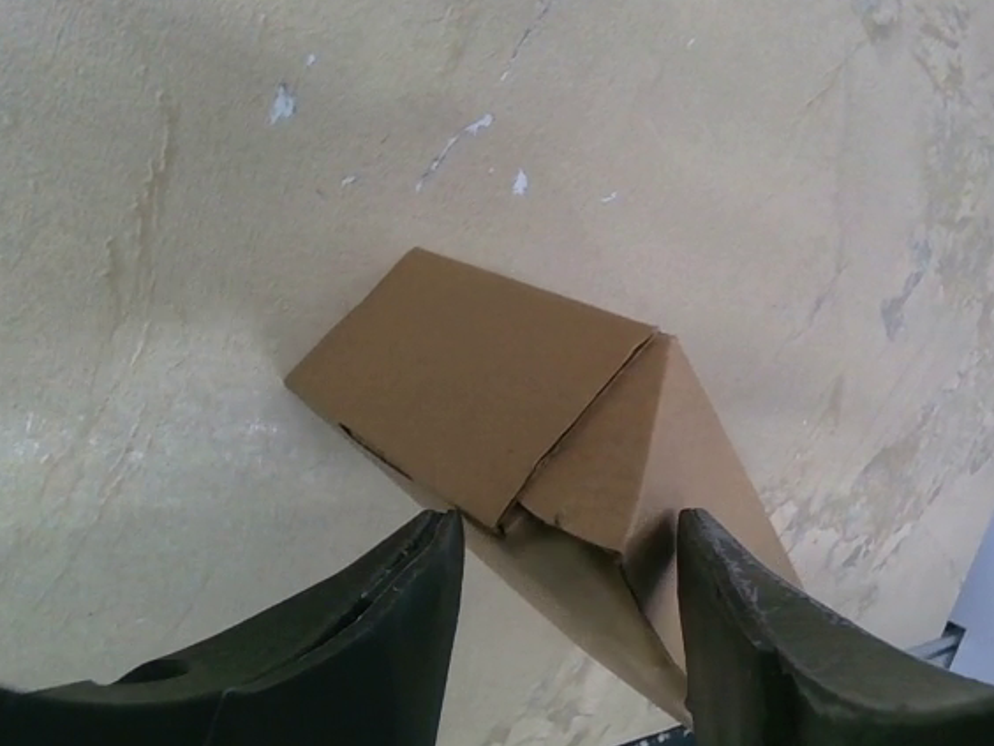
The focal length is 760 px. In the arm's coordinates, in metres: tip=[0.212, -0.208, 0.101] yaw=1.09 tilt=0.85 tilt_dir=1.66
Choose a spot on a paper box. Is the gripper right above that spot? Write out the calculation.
Paper box: pixel (520, 399)
Spot straight below the gripper: (567, 525)
Offset right in the image ≈ 0.003 m
Offset up in the image ≈ 0.020 m
Image right, in the arm's axes = (cos(yaw), sin(yaw)) = (cos(1.09), sin(1.09)) = (0.462, 0.887)
Image up, in the arm's axes = (-sin(yaw), cos(yaw)) = (-0.887, 0.462)
Move = offset right × image right + offset up × image up = 0.003 × (0.462, 0.887) + 0.020 × (-0.887, 0.462) = (-0.016, 0.012) m
Target = tip + move = (0.212, -0.208) + (-0.016, 0.012) = (0.196, -0.196) m
Length of the move = √((-0.016)² + 0.012²) = 0.02000 m
Lined up (within 0.02 m)? 0.02000 ≥ 0.02, so no
